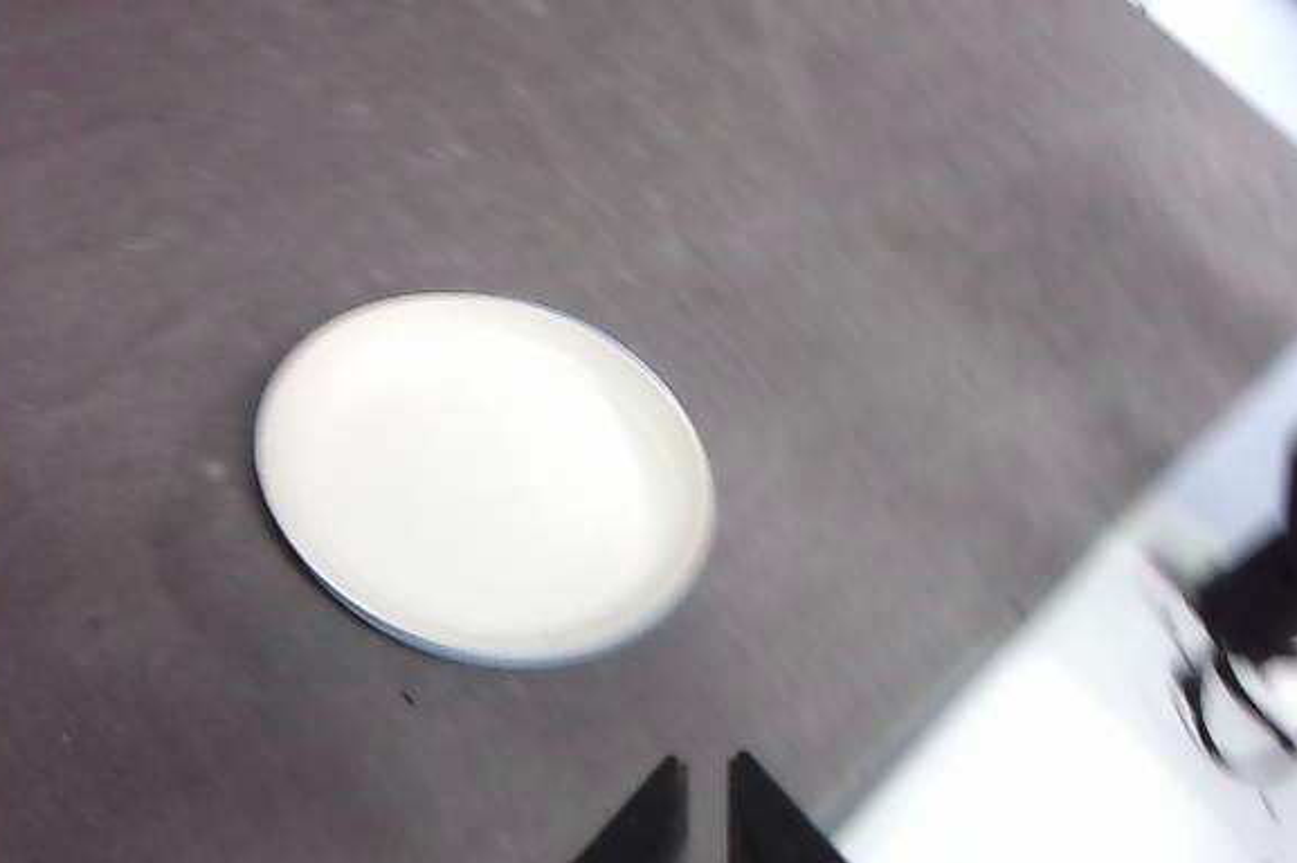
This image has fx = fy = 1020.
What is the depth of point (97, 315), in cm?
47.8
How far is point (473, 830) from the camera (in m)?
0.412
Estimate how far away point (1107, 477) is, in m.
0.628
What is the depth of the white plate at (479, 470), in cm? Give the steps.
Real span ≈ 21.0 cm
Edges: (259, 479), (711, 479)
Span in the image = 711 − 259 = 452 px
Distance = focal length × real span ÷ span in the image = 1020 × 21.0 ÷ 452 = 47.4 cm
